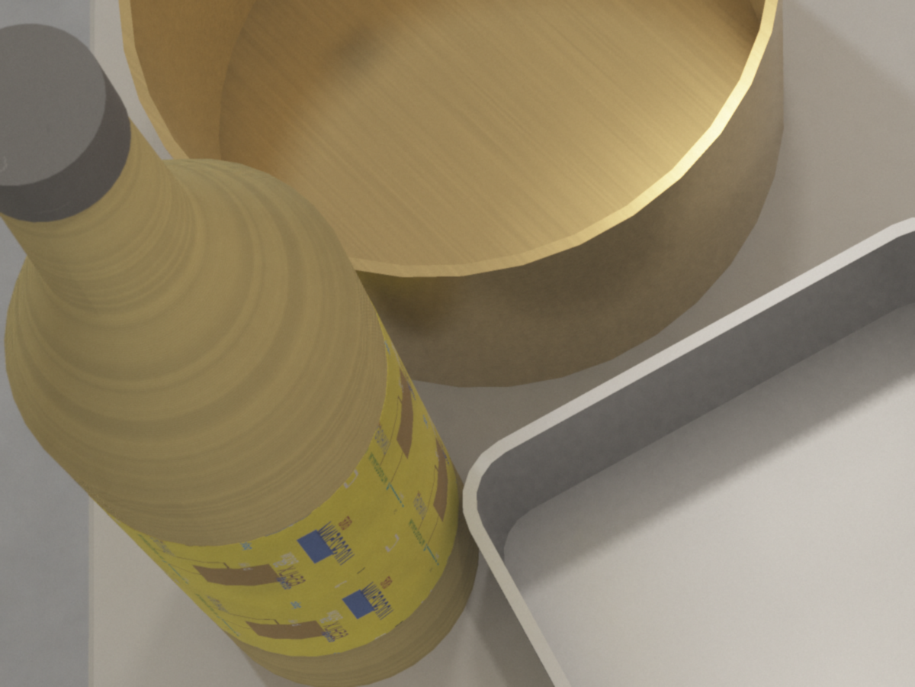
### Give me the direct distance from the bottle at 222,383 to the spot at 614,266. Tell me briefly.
Straight-line distance, the bottle at 222,383 to the spot at 614,266: 17.5 centimeters.

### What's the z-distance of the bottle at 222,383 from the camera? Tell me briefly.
The camera is separated from the bottle at 222,383 by 54.2 centimeters.

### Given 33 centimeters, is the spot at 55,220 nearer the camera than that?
No.

